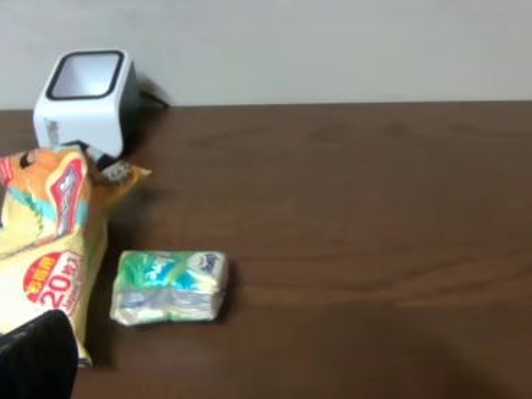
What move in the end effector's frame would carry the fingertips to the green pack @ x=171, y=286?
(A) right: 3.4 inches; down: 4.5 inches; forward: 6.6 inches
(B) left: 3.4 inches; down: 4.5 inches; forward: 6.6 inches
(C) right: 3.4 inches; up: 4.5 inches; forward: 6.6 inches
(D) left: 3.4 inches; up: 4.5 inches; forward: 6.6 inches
B
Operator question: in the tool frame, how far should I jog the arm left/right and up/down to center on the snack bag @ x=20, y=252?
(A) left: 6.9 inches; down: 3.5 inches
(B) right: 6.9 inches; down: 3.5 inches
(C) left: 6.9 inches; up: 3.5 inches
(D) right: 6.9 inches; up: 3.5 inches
A
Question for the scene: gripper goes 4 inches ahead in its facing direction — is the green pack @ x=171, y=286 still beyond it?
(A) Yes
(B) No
A
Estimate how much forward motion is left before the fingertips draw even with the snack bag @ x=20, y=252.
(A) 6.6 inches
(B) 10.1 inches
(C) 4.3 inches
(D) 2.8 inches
A
